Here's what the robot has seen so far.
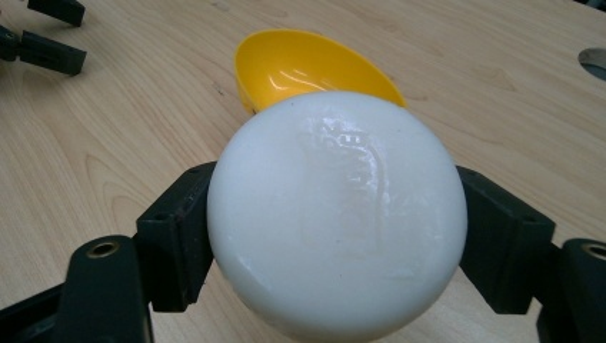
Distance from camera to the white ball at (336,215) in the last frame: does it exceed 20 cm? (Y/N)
N.
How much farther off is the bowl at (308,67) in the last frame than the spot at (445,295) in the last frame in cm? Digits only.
4.4
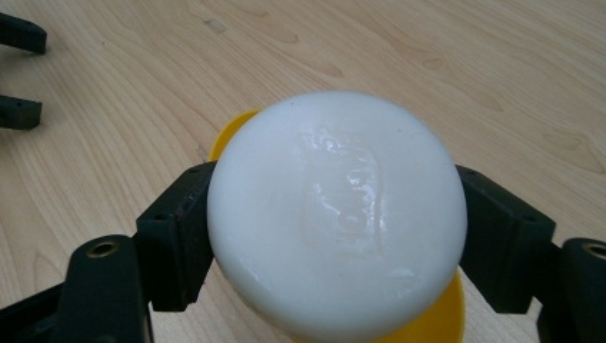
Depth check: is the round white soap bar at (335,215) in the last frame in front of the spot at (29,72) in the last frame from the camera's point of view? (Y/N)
Y.
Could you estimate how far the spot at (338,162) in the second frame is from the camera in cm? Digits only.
7.6
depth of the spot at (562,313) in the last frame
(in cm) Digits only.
6.2
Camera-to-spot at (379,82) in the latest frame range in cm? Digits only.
22.4
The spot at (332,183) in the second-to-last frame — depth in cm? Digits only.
7.3
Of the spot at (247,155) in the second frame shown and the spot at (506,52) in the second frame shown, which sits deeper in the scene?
spot at (506,52) in the second frame shown
